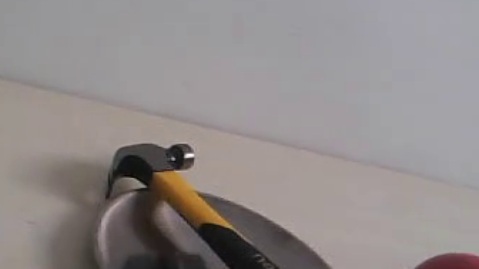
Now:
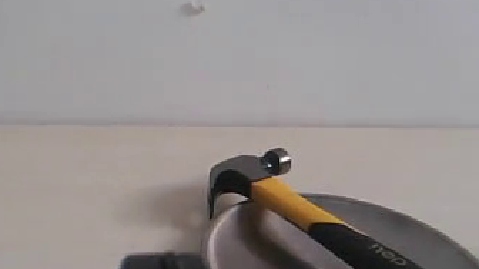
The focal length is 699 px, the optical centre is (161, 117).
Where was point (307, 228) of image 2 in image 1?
[197, 226]
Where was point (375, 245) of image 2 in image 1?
[258, 255]
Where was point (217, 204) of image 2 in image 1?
[116, 186]
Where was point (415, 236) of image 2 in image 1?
[294, 254]
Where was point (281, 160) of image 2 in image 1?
[185, 156]
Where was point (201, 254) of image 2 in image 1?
[92, 232]
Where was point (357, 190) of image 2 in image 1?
[249, 199]
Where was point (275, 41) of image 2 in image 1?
[204, 40]
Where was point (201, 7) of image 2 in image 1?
out of view
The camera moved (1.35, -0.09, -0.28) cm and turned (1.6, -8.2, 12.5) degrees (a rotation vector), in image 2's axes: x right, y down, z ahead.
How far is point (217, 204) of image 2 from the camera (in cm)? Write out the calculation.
In image 1: (116, 186)
Lens distortion: small
Corrected for the turn = (116, 186) rotated by (-1.6, 8.2, -12.5) degrees = (234, 203)
Parallax in x = 234 - 217 = 17 px
Pixels from centre = 234 - 161 = 73 px
Depth = (focal length * move right - pixels from centre * move ahead) / parallax = (699 * 1.35 - 73 * (-0.28)) / 17 = (943.65 - (-20.44)) / 17 = 964.09 / 17 = 56.7 cm
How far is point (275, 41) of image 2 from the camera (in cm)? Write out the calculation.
In image 1: (204, 40)
Lens distortion: small
Corrected for the turn = (204, 40) rotated by (-1.6, 8.2, -12.5) degrees = (289, 40)
Parallax in x = 289 - 275 = 14 px
Pixels from centre = 289 - 161 = 128 px
Depth = (focal length * move right - pixels from centre * move ahead) / parallax = (699 * 1.35 - 128 * (-0.28)) / 14 = (943.65 - (-35.84)) / 14 = 979.49 / 14 = 70.0 cm
